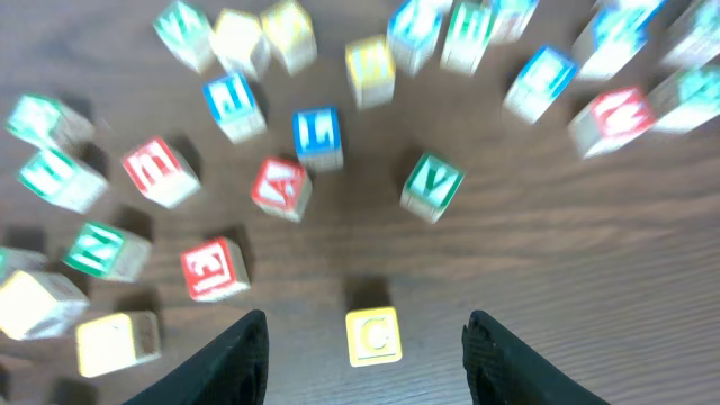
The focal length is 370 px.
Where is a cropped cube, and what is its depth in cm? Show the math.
Location: (118, 338)
Edge pixels: (110, 315), (124, 367)
Size in the image = √((124 - 110)² + (367 - 315)²) = 54 px
Real size ≈ 3.2 cm
Depth = focal length · real size / size in the image = 370 · 3.2 / 54 = 21.9 cm
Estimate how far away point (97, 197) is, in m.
0.270
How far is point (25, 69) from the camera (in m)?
0.303
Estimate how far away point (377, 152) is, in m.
0.275
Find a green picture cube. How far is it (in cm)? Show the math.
Location: (108, 253)
Edge pixels: (98, 277), (117, 230)
Size in the image = √((117 - 98)² + (277 - 230)²) = 51 px
Real size ≈ 3.0 cm
Depth = focal length · real size / size in the image = 370 · 3.0 / 51 = 21.8 cm
